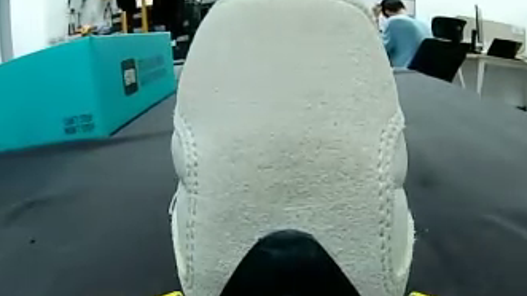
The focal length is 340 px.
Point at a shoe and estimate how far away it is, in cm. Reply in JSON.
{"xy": [288, 148], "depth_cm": 7.5}
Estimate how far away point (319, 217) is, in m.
0.076
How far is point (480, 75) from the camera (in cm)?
275.4
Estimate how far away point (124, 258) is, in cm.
16.8
